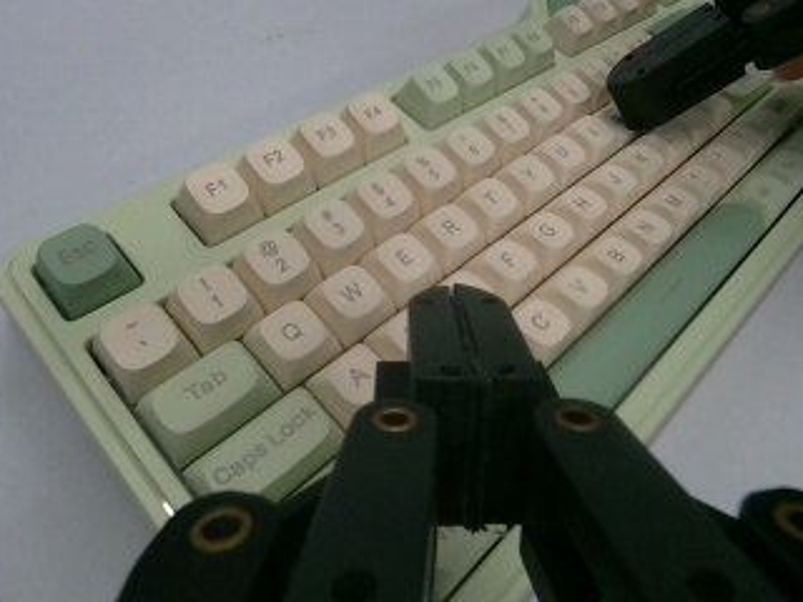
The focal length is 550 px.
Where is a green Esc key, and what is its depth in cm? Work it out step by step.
Position in the image: (86, 272)
Edge pixels: (45, 289), (117, 248)
Span in the image = sqrt((117 - 45)**2 + (289 - 248)**2) = 83 px
True span ~ 1.9 cm
Distance from the camera = focal length * true span / span in the image = 550 * 1.9 / 83 = 12.6 cm
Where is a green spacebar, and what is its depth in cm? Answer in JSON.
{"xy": [595, 372], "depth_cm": 14.0}
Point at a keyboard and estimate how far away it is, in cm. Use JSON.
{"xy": [207, 304], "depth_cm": 13.0}
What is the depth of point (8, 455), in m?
0.137
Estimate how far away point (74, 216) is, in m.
0.184
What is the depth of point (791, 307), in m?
0.199
